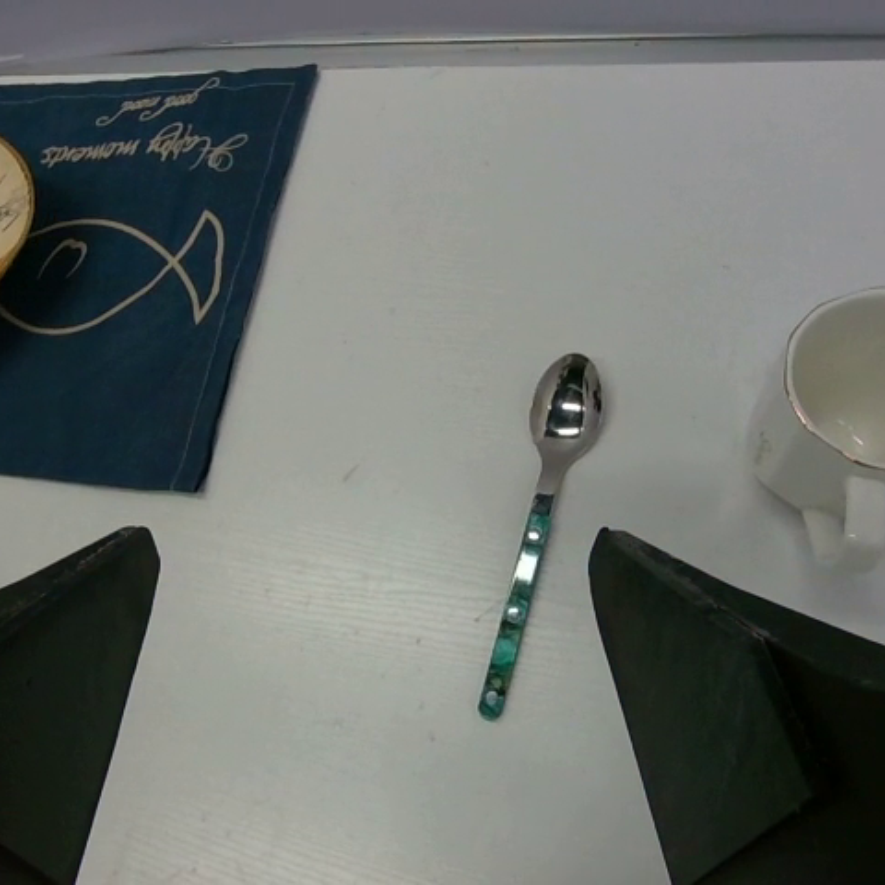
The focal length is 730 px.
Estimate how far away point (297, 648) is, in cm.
42.8
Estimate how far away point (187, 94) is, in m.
0.613
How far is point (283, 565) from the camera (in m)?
0.448
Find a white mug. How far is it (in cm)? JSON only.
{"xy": [860, 410], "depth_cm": 36.3}
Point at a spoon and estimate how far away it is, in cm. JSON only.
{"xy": [568, 397], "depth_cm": 41.8}
